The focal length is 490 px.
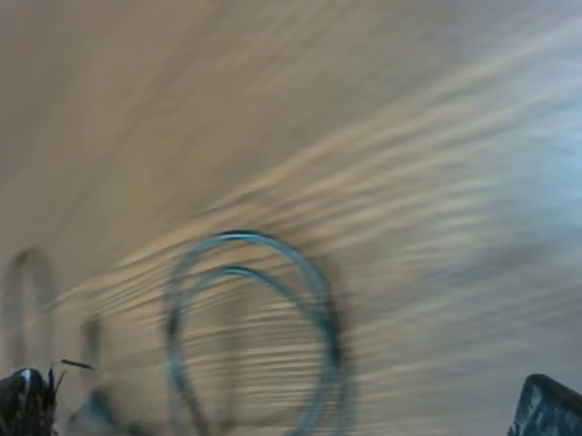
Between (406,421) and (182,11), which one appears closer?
(406,421)

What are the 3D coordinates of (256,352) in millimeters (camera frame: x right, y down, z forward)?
(-20, 77, 280)

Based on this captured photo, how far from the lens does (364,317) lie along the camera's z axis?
0.226 meters

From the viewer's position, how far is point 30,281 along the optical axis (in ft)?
1.757

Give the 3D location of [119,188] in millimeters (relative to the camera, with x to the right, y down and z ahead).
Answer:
(-135, -23, 385)

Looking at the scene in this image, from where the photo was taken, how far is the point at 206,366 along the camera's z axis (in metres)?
0.315

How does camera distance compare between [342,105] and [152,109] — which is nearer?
[342,105]

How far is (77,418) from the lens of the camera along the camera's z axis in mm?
463

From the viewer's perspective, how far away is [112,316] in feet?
1.324

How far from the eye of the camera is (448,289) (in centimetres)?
19.7

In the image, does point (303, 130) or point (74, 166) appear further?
point (74, 166)

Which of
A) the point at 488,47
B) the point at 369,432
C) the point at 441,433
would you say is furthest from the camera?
the point at 369,432

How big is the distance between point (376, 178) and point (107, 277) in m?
0.277

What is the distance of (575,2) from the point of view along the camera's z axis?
0.161 meters

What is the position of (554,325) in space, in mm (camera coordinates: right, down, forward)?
(92, 38, 170)

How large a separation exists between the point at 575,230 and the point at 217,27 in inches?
8.81

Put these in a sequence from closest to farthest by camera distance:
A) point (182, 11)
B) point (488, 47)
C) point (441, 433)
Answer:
point (488, 47)
point (441, 433)
point (182, 11)

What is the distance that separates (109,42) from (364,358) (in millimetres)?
315

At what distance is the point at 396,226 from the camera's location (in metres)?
0.212

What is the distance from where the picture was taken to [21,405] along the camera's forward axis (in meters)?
0.084

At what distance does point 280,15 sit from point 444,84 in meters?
0.104

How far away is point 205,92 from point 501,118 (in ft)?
0.603

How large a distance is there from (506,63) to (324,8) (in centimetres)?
9.6
